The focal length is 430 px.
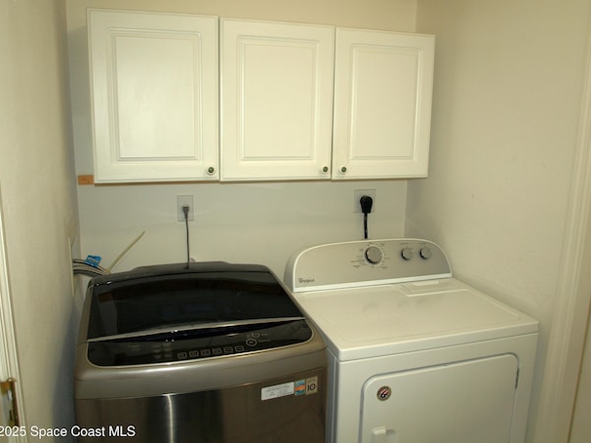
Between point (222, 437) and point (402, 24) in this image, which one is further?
point (402, 24)

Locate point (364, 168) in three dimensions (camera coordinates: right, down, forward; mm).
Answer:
(285, -221, 1762)

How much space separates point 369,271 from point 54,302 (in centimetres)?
116

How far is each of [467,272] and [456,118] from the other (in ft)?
2.19

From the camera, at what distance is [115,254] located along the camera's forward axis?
6.06 feet

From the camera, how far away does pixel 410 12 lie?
6.74ft

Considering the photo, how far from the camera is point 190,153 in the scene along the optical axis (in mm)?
1556

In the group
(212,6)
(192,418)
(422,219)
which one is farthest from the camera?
(422,219)

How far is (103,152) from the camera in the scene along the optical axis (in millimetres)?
1478

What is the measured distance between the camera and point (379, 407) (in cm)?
132

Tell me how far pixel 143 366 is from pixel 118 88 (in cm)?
93

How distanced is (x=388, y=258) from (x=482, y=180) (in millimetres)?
496

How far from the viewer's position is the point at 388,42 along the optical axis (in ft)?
5.53

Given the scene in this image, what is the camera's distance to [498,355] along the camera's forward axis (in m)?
1.44

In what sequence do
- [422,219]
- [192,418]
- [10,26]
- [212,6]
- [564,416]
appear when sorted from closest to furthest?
[10,26], [192,418], [564,416], [212,6], [422,219]

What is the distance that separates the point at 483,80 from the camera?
66.4 inches

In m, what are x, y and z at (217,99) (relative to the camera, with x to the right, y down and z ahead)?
(-0.28, -0.44, 1.54)

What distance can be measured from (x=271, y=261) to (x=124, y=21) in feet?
3.82

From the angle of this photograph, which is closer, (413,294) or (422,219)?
(413,294)

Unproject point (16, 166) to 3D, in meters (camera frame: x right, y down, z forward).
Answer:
(-0.58, -0.11, 0.88)

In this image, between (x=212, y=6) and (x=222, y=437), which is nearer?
(x=222, y=437)

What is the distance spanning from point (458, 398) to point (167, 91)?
1441 millimetres

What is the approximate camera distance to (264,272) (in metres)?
1.65
